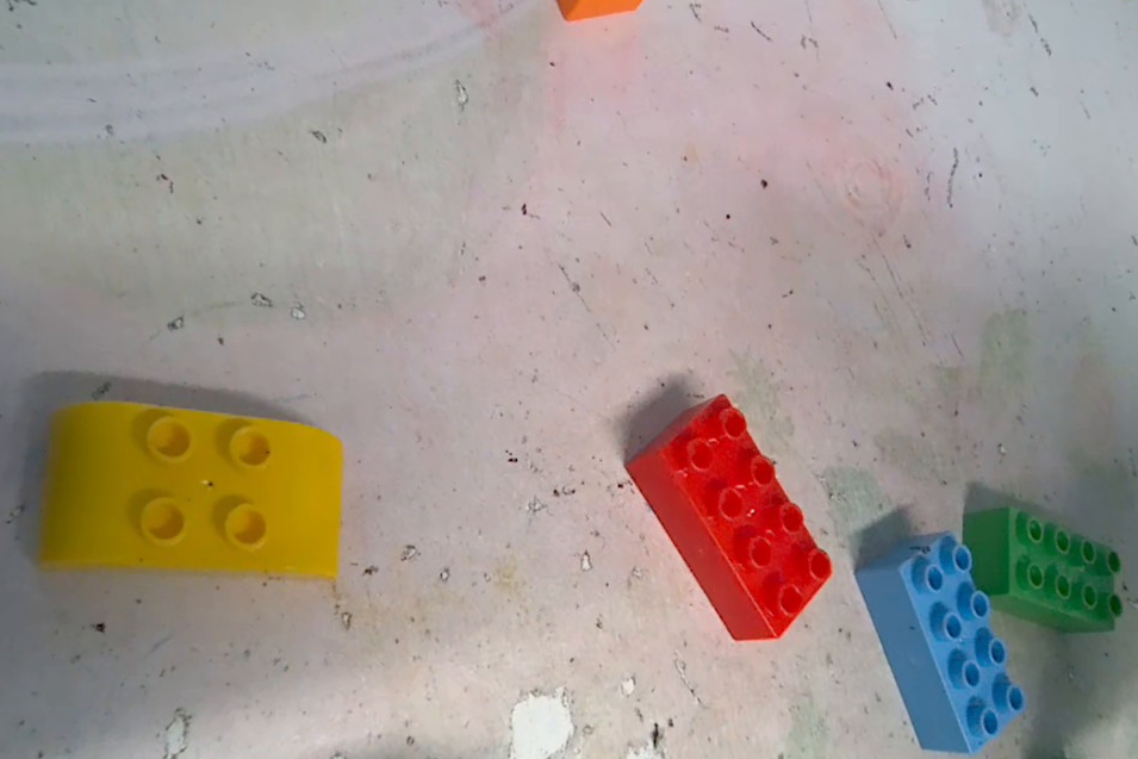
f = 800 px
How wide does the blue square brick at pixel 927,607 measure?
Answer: 0.04m
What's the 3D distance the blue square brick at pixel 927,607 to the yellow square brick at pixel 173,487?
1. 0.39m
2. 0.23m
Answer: 2
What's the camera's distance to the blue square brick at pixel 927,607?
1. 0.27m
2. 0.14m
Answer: 1
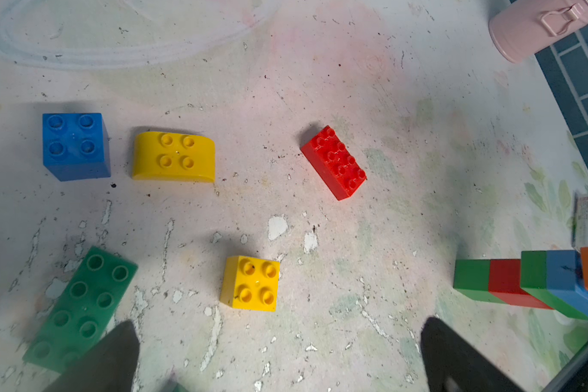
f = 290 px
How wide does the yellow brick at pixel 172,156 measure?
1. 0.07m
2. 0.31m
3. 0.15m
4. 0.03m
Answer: 4
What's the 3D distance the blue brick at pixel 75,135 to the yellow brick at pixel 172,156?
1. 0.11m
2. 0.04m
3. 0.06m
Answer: 3
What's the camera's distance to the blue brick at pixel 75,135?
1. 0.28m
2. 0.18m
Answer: 2
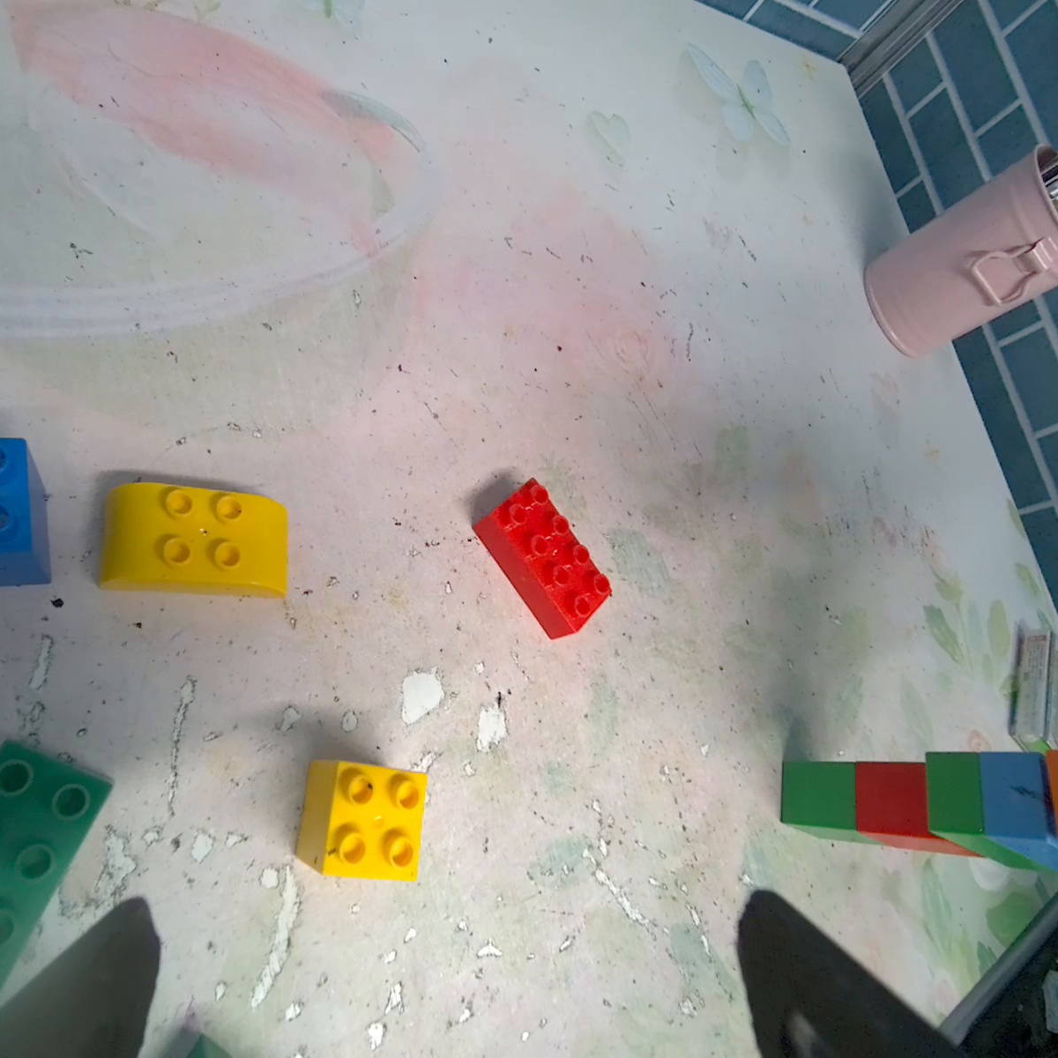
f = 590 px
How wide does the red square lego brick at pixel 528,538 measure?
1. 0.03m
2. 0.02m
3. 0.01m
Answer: 1
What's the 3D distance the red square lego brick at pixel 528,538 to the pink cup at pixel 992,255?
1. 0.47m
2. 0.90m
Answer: 1
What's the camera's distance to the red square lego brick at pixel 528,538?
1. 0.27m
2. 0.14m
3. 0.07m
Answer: 1
